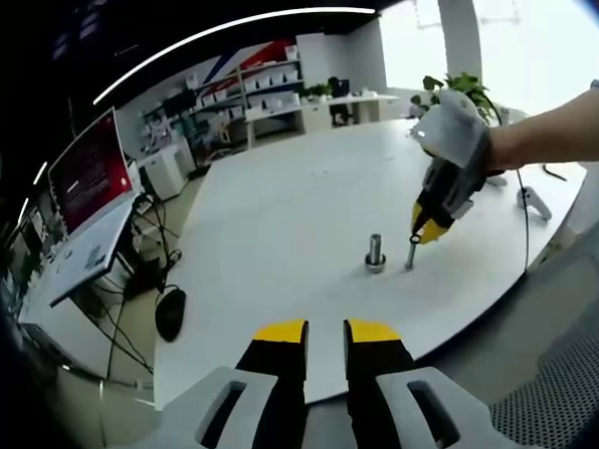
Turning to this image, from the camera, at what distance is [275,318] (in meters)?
0.307

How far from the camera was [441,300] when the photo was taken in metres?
0.255

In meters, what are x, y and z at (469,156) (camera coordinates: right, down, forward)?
(0.173, -0.072, 0.158)

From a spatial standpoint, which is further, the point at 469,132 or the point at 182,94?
the point at 182,94

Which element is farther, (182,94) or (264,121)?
(264,121)

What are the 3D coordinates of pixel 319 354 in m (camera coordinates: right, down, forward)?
(0.022, 0.174, 0.248)

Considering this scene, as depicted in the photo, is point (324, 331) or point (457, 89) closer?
point (324, 331)

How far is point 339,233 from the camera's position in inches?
17.06

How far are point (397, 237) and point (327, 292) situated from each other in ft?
0.591

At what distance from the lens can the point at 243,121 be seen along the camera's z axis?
442.0 cm

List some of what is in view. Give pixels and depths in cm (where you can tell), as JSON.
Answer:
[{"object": "grey mesh chair", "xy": [580, 383]}, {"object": "white table", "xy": [289, 222], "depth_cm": 50.0}, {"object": "washer", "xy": [412, 240], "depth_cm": 28.8}, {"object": "red screen", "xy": [86, 173]}, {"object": "cable", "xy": [526, 222]}, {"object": "short metal threaded stud", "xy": [375, 255], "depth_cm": 31.8}]

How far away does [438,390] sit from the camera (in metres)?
0.040

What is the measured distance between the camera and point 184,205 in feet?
8.834

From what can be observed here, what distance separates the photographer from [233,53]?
149.92 inches

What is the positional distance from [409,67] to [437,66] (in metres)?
0.660

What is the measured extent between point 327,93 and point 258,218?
3184 millimetres

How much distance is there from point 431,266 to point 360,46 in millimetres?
5253

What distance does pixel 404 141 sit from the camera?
83.4 cm
